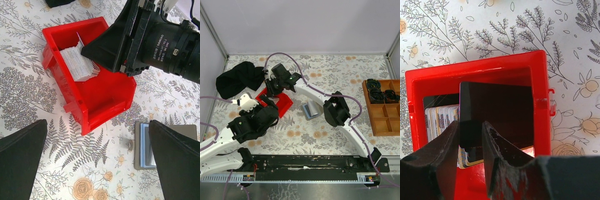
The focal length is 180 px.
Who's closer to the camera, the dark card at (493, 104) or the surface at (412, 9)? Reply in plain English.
Of the dark card at (493, 104) and the surface at (412, 9), the one in front from the camera's view is the dark card at (493, 104).
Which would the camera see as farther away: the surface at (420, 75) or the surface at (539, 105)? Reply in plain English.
Of the surface at (420, 75) and the surface at (539, 105), the more remote from the camera is the surface at (420, 75).
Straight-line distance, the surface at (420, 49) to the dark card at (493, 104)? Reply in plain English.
The surface at (420, 49) and the dark card at (493, 104) sit about 6.1 inches from each other.
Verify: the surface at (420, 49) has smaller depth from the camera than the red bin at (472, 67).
no
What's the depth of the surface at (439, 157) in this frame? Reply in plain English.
The z-distance from the camera to the surface at (439, 157) is 2.8 inches.
